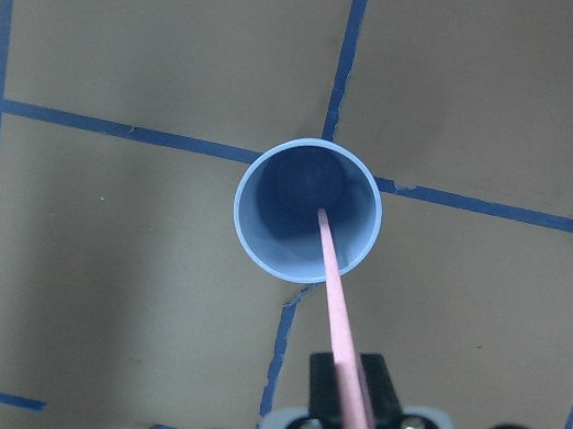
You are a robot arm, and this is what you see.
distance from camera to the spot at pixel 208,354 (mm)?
412 mm
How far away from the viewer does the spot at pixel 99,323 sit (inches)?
16.2 in
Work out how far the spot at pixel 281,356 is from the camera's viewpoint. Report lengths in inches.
16.0 in
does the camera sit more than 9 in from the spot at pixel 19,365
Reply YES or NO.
YES
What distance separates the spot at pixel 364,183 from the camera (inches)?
11.4 in
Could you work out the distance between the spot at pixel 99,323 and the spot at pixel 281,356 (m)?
0.146 m
